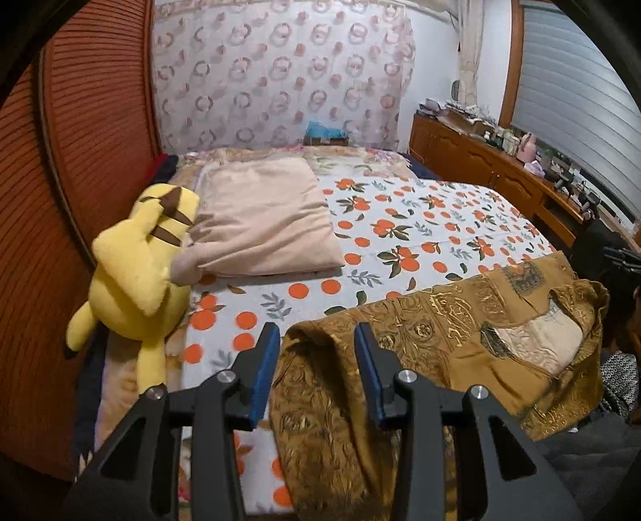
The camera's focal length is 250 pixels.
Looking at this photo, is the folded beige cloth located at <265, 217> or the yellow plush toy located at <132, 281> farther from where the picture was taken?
The yellow plush toy.

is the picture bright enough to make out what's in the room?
yes, it's well lit

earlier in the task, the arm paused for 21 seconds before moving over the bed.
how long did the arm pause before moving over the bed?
21 seconds

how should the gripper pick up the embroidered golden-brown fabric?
pinch a loose fold gently, without snagging the embroidery

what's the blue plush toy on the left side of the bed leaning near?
the plush toy is actually yellow, and it's next to the curved reddish-brown wood panel.

